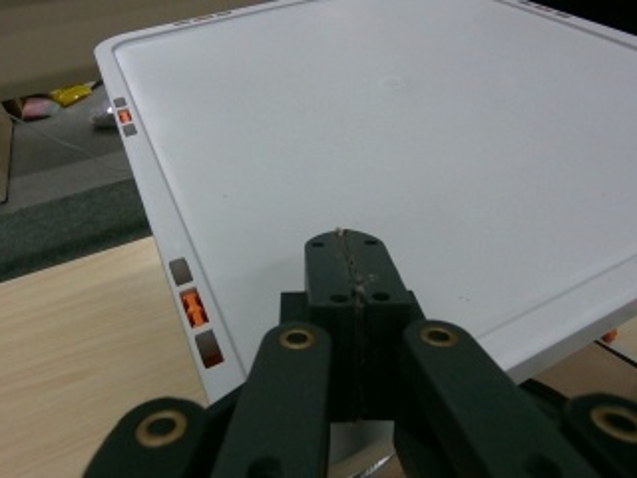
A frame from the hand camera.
- Quick check: how far is point (221, 148) from the lid near (442, 150)?
(A) 0.275 m
(B) 0.084 m
(C) 0.152 m
(D) 0.046 m
- (B) 0.084 m
- Straight-line distance, point (448, 106) to point (472, 307)?
(A) 0.118 m
(B) 0.056 m
- (A) 0.118 m
- Taking depth into account, what's the distance between point (434, 202) and point (8, 249)?
(A) 1.515 m
(B) 0.484 m
(C) 0.856 m
- (A) 1.515 m
- How far into the scene is point (472, 307), counting from the camera?
(A) 0.094 m
(B) 0.281 m
(C) 0.163 m
- (A) 0.094 m
- Report the depth difference of point (221, 148) with respect to point (488, 291).
(A) 0.116 m
(B) 0.070 m
(C) 0.042 m
- (B) 0.070 m
- What depth does the camera see point (8, 249) at?
(A) 0.697 m
(B) 1.283 m
- (B) 1.283 m
- Distance of the lid near (442, 150) from the lens?
(A) 0.083 m
(B) 0.059 m
(C) 0.163 m
(D) 0.116 m
- (C) 0.163 m
